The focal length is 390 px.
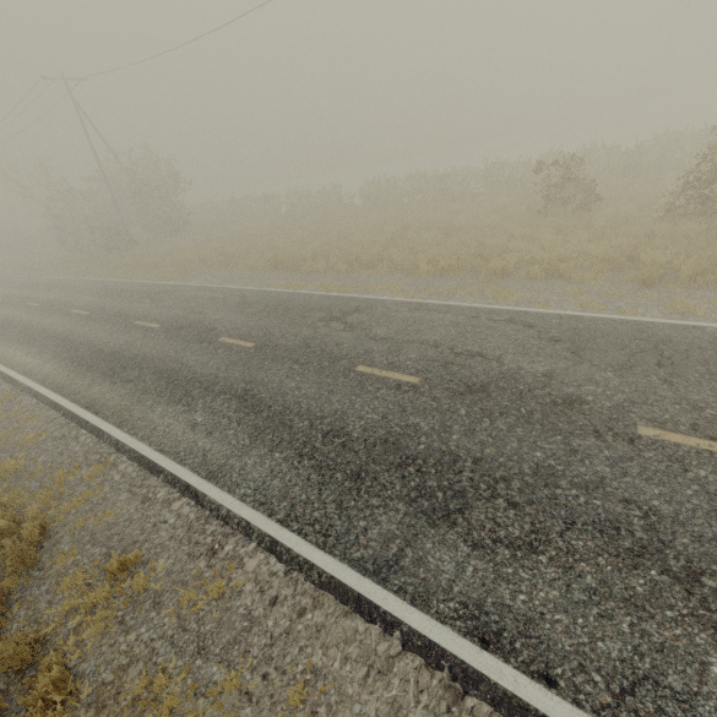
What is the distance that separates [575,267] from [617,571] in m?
9.32

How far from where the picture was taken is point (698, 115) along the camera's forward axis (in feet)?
112

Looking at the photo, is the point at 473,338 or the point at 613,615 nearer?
the point at 613,615

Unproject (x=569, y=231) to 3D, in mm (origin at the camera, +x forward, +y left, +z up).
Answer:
(13611, -7427, 4526)

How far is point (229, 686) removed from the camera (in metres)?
4.08

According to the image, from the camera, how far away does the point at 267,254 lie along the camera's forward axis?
731 inches

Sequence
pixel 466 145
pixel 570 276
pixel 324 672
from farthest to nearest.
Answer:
pixel 466 145 > pixel 570 276 > pixel 324 672

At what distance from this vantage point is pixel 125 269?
2457 cm

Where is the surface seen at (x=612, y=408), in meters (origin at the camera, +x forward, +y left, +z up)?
(5.92, -3.83, -0.74)

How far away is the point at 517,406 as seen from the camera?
6.39 meters

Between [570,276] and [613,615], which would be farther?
[570,276]

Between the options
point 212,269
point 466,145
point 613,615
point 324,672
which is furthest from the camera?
point 466,145

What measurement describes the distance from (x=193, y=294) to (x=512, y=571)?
15.2 meters

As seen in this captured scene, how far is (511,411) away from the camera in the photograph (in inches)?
249

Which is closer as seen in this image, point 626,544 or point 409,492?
point 626,544

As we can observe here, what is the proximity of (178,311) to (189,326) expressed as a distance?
2.04 m

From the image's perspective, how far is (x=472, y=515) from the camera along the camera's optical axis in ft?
16.4

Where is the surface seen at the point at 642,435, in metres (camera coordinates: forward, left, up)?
(5.39, -3.90, -1.04)

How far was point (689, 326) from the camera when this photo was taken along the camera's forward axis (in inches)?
293

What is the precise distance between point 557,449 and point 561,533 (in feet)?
4.27

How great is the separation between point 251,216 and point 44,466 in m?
27.2

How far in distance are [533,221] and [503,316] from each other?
7252 millimetres
